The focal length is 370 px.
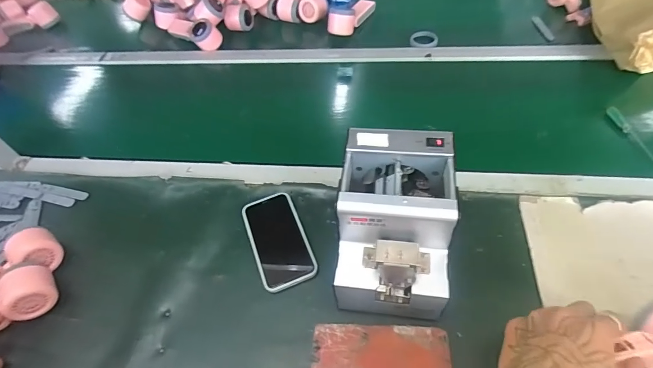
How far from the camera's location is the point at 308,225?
53.5 cm

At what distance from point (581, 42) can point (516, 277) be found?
593mm

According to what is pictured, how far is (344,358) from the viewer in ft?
1.29

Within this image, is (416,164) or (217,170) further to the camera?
(217,170)

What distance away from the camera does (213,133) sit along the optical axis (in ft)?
4.71

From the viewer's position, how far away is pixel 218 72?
1.28 m

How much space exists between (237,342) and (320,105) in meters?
1.09

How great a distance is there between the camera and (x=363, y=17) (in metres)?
0.89

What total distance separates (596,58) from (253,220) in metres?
0.73

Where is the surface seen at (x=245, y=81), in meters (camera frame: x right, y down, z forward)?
(-0.278, -0.349, 1.267)

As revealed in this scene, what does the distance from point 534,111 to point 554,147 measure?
0.09 meters

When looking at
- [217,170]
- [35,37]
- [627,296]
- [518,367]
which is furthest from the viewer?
[35,37]

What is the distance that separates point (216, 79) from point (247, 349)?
1014 mm

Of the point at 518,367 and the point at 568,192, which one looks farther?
the point at 568,192

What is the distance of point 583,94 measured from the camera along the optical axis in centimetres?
76.3

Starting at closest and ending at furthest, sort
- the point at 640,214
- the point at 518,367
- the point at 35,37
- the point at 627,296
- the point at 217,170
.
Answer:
the point at 518,367 → the point at 627,296 → the point at 640,214 → the point at 217,170 → the point at 35,37

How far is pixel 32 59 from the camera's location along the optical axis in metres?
0.94

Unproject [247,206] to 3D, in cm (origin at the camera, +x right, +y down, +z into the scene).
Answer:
(-12.1, 3.5, 56.5)

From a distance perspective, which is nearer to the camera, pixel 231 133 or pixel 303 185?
pixel 303 185

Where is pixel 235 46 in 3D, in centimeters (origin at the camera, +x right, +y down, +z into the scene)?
(-23.0, -34.7, 93.8)

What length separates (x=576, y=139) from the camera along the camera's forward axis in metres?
0.80

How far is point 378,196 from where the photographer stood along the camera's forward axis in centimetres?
39.2

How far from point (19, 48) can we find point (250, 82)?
63.1 cm
